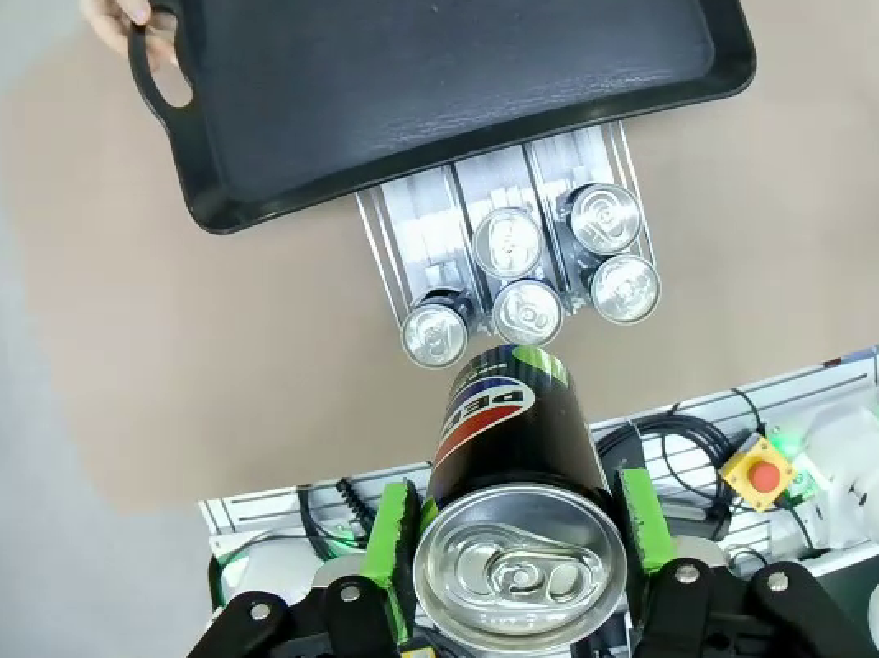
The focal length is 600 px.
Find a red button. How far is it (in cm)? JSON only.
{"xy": [762, 477], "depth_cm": 64.7}
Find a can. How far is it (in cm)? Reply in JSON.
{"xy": [529, 310], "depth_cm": 43.4}
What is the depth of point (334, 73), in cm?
38.4
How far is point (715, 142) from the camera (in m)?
0.525
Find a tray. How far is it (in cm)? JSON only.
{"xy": [349, 68], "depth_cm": 38.3}
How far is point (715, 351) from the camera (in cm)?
57.4
